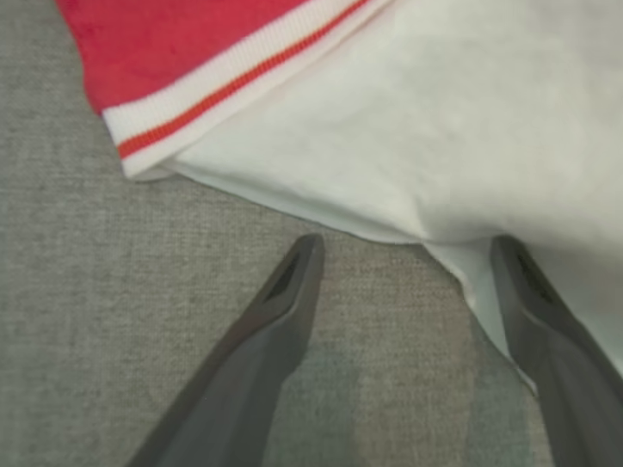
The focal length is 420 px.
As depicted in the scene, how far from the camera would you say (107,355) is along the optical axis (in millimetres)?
97

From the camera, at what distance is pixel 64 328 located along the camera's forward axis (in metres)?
0.098

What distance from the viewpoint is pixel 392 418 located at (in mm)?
93

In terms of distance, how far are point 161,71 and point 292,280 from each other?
0.055 metres

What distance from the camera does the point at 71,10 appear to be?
10.5cm

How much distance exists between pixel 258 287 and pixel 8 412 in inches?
2.15

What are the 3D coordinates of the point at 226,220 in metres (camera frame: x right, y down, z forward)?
(-0.019, -0.003, 0.103)

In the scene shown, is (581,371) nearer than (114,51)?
Yes

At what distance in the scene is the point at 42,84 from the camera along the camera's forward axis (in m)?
0.111

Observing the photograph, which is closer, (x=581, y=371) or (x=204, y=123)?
(x=581, y=371)

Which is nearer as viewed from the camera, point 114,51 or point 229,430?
point 229,430

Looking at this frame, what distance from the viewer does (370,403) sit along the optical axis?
0.094m

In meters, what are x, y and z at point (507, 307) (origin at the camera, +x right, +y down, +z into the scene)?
(0.040, 0.016, 0.082)

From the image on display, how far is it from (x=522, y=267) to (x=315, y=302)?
45mm

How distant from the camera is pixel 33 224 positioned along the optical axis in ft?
0.339

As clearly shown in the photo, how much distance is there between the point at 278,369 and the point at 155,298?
36 mm

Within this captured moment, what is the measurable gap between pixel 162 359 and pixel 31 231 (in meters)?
0.040

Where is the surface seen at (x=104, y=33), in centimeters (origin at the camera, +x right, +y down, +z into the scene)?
(-4.7, -4.6, 10.3)

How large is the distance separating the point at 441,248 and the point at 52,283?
85mm

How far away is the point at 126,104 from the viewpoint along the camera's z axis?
3.94 inches

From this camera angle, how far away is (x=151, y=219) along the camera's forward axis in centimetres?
10.3
